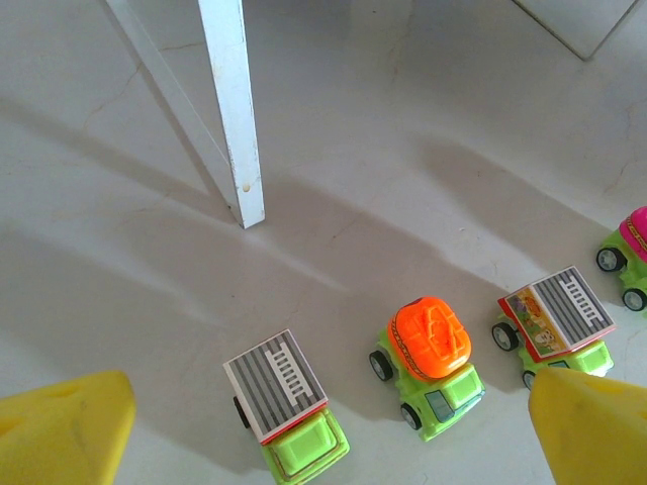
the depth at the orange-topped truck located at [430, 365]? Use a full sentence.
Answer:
The camera's distance to the orange-topped truck located at [430, 365] comes out to 14.3 centimeters.
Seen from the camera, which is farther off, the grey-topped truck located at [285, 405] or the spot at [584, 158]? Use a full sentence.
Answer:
Between the grey-topped truck located at [285, 405] and the spot at [584, 158], the object deeper in the scene is the spot at [584, 158].
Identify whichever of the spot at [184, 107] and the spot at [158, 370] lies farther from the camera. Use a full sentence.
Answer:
For the spot at [184, 107] versus the spot at [158, 370], the deeper object is the spot at [184, 107].
